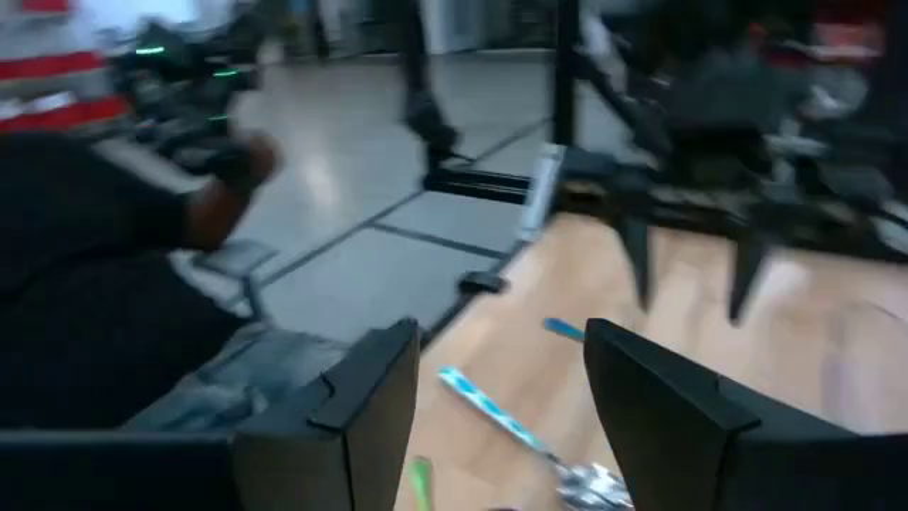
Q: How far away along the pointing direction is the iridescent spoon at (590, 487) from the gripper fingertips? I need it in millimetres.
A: 149 millimetres.
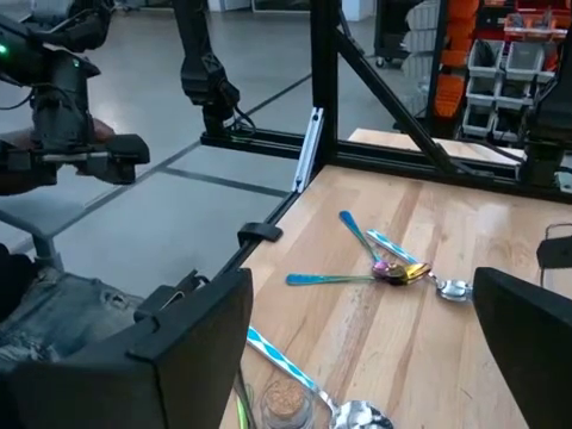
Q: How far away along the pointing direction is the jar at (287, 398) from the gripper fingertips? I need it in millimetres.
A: 170 millimetres.
